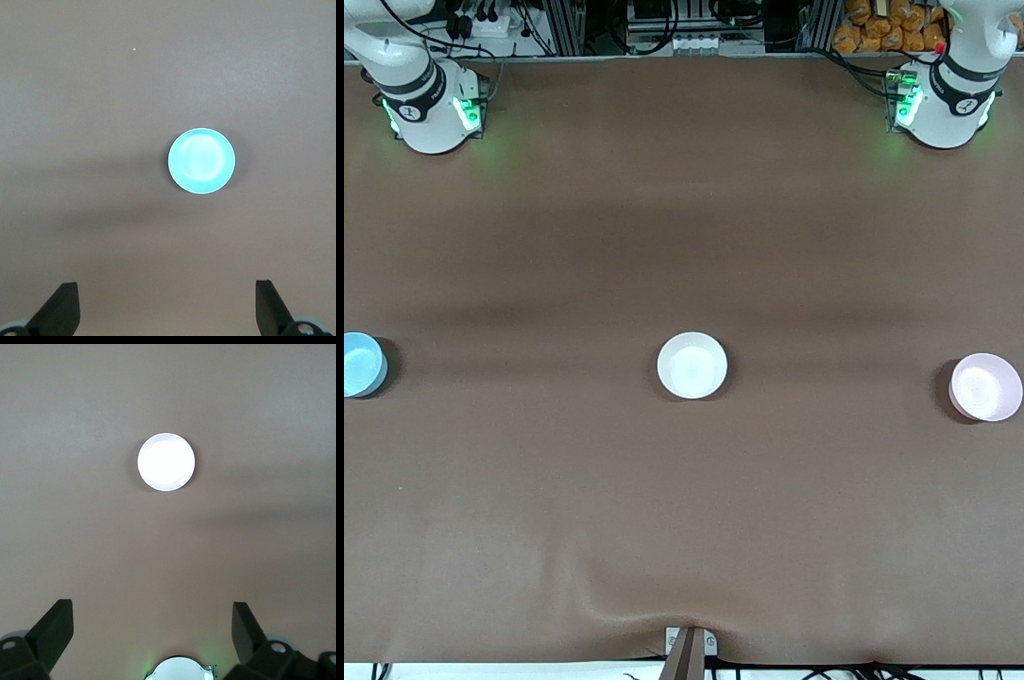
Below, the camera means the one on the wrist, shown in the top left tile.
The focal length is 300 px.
Would you mind estimating how wide the blue bowl near (202, 160) is? (in inches) Answer in JSON.
=> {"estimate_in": 5.0}
Find the depth of the blue bowl near (202, 160). (in inches) Answer in JSON.
=> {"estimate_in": 22.9}
